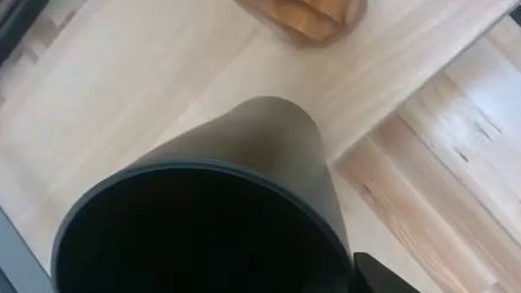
Compared with the fingertips, the black cup sits off to the side by 2.0 inches left.
Depth-wise, along the approach, the black cup lies in front of the fingers by 1.3 inches.
